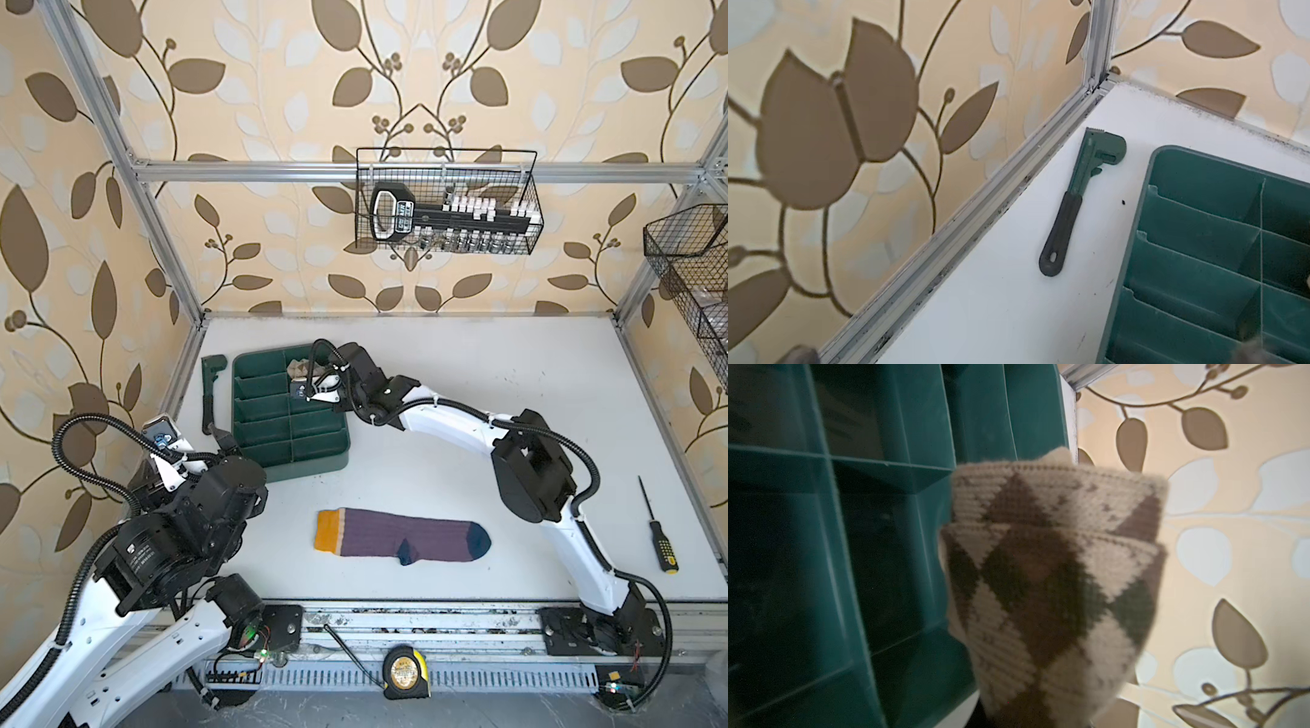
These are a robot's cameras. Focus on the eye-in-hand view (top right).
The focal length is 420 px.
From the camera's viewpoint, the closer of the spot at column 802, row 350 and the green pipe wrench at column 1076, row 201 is the spot at column 802, row 350.
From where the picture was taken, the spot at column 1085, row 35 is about 26.8 inches away.
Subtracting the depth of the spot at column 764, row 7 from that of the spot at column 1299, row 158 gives 12.5 inches.
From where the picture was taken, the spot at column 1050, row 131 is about 25.2 inches away.
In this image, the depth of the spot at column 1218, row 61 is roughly 24.1 inches.
